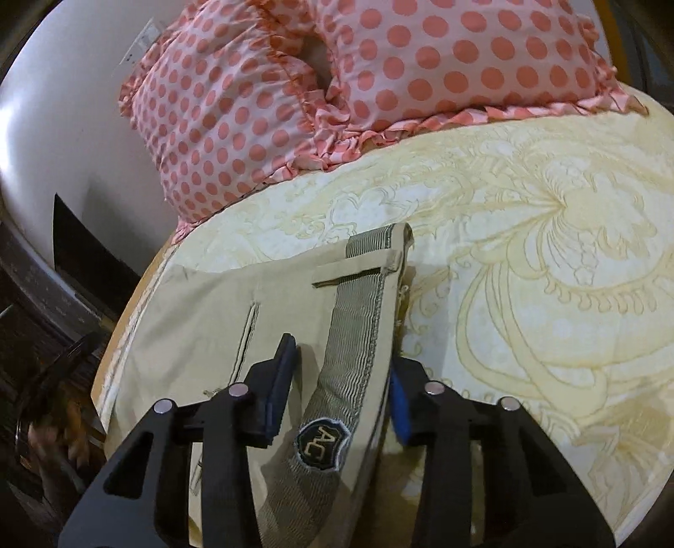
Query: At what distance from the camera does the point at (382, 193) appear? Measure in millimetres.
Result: The camera is 211 mm from the point at (382, 193).
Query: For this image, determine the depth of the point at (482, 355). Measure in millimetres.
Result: Close to 95 mm.
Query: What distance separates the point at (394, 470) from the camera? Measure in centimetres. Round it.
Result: 8 cm, roughly.
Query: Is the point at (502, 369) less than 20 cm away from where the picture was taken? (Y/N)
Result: Y.
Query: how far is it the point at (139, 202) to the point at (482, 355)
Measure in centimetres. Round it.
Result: Looks like 103 cm.
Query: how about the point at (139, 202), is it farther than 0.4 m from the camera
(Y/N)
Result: Y.
